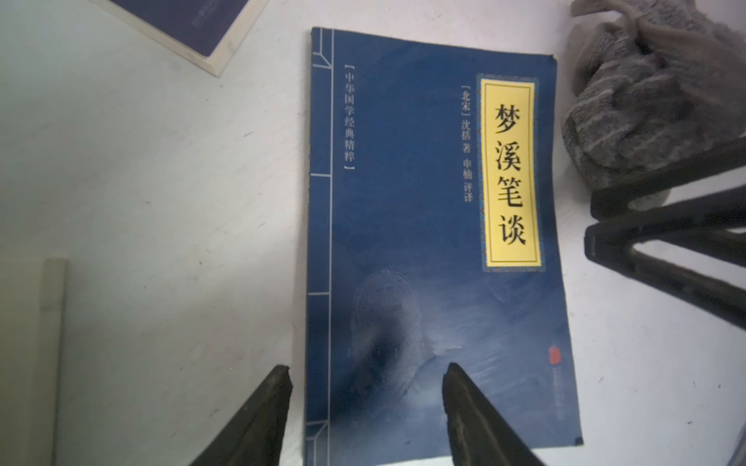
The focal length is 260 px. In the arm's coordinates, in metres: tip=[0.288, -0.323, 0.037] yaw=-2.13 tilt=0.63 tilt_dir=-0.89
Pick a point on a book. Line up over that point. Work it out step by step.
Book: pixel (436, 287)
Where the gripper would land: (353, 348)
Offset right in the image ~ 0.043 m
Offset up in the image ~ 0.027 m
Image right, in the arm's axes = (cos(yaw), sin(yaw)) = (cos(-2.13), sin(-2.13)) = (-0.531, -0.848)
Image up, in the arm's axes = (-sin(yaw), cos(yaw)) = (0.848, -0.531)
Move = offset right * image right + offset up * image up = 0.043 * (-0.531, -0.848) + 0.027 * (0.848, -0.531) = (0.000, -0.051) m
Goal = tip + move = (0.288, -0.323) + (0.000, -0.051) = (0.288, -0.374) m
Distance to move = sqrt(0.000**2 + (-0.051)**2) = 0.051 m
Lined up already (within 0.02 m)? 0.051 >= 0.02, so no
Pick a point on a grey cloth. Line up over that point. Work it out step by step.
Grey cloth: pixel (659, 80)
Where the gripper would land: (353, 348)
Offset right in the image ~ 0.149 m
Offset up in the image ~ 0.125 m
Image right, in the arm's axes = (cos(yaw), sin(yaw)) = (cos(-2.13), sin(-2.13)) = (-0.531, -0.848)
Image up, in the arm's axes = (-sin(yaw), cos(yaw)) = (0.848, -0.531)
Move = offset right * image right + offset up * image up = 0.149 * (-0.531, -0.848) + 0.125 * (0.848, -0.531) = (0.027, -0.193) m
Goal = tip + move = (0.288, -0.323) + (0.027, -0.193) = (0.315, -0.516) m
Distance to move = sqrt(0.027**2 + (-0.193)**2) = 0.195 m
Lined up already (within 0.02 m)? 0.195 >= 0.02, so no
